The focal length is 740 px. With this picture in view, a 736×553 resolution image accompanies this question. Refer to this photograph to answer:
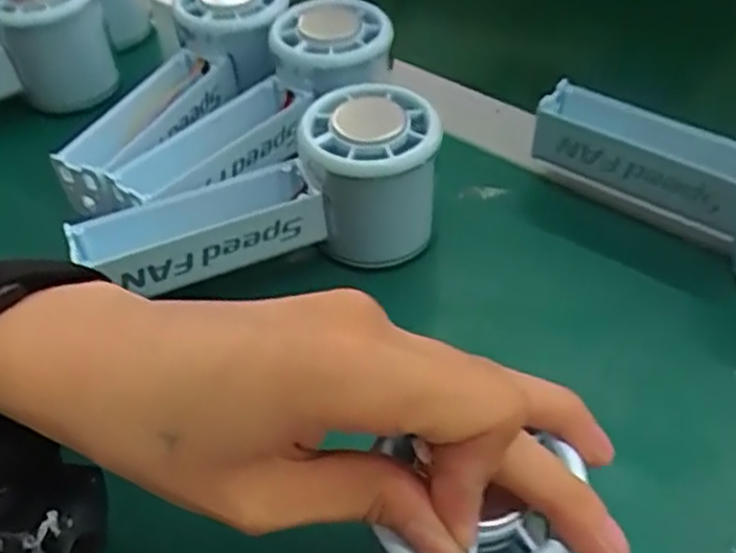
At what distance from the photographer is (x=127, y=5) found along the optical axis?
0.442 meters

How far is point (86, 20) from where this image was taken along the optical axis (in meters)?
0.406

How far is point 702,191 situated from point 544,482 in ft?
0.592

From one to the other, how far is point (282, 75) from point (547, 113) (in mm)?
124

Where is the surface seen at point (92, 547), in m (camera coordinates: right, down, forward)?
(-0.079, 0.078, 0.215)

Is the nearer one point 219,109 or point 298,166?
point 298,166

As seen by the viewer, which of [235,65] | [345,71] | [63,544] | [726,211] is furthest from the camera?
[235,65]

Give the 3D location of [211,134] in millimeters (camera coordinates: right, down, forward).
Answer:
(-73, -67, 353)

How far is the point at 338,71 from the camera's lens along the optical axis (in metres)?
0.333

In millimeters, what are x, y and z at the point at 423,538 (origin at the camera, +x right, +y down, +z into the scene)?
(13, 62, 175)

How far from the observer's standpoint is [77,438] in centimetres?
18.4

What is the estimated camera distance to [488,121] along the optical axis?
42.1cm

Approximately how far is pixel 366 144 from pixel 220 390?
0.146m

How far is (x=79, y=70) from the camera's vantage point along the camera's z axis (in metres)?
0.415

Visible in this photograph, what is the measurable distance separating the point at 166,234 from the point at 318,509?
149 millimetres

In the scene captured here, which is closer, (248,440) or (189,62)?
(248,440)

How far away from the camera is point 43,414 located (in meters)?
0.188

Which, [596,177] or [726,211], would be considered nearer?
[726,211]

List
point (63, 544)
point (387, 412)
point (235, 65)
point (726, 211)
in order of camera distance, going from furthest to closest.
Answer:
point (235, 65) → point (726, 211) → point (63, 544) → point (387, 412)

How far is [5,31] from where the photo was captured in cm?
38.1

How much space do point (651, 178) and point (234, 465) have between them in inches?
9.08

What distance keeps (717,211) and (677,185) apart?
0.063ft

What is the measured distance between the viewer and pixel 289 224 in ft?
0.986
